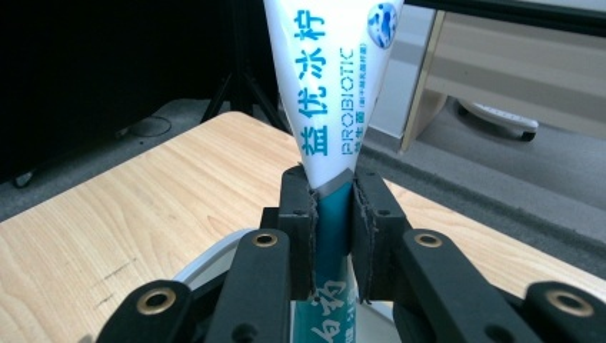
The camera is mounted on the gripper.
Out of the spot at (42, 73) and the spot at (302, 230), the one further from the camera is the spot at (42, 73).
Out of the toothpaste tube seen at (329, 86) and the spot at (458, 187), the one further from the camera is the spot at (458, 187).
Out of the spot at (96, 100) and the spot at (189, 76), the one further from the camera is the spot at (189, 76).
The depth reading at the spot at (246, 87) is 1.40 metres.
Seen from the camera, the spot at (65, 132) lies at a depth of 1.22 metres.
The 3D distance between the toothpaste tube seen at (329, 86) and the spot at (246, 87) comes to 1.39 metres.
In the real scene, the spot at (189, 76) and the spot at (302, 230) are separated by 1.63 metres, point to point.
